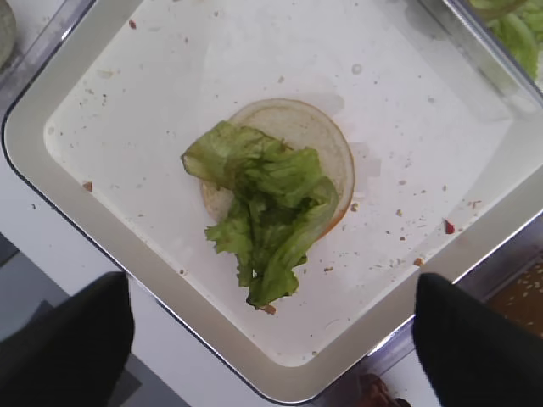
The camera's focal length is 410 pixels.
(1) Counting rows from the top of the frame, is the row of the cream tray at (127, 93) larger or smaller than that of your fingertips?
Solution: Smaller.
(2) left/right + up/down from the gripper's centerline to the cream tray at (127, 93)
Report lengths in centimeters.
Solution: left: 8.9, up: 3.6
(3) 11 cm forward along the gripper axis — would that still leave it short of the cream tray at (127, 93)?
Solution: Yes.
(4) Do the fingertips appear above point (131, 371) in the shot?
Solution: Yes.
